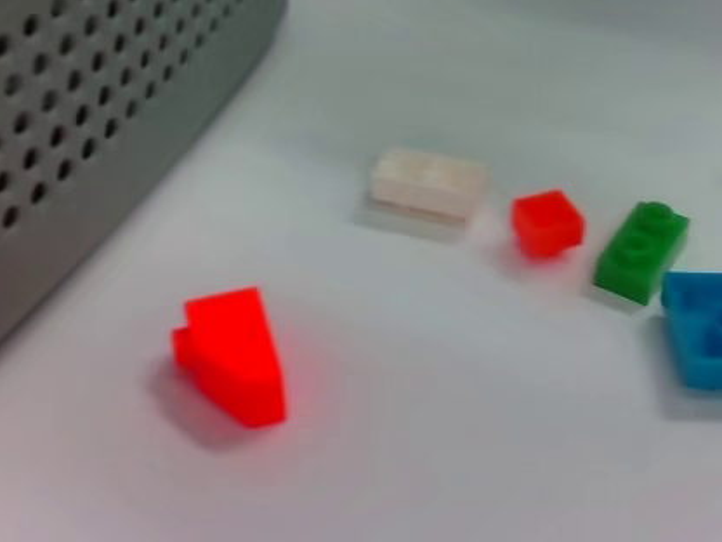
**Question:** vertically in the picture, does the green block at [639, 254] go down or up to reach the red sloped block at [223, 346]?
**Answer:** down

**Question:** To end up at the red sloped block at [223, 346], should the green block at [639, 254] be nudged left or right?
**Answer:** left

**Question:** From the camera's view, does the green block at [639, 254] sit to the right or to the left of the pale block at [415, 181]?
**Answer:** right

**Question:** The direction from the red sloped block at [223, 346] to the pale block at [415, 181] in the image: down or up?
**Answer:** up

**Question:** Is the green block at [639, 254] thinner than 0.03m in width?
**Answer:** yes

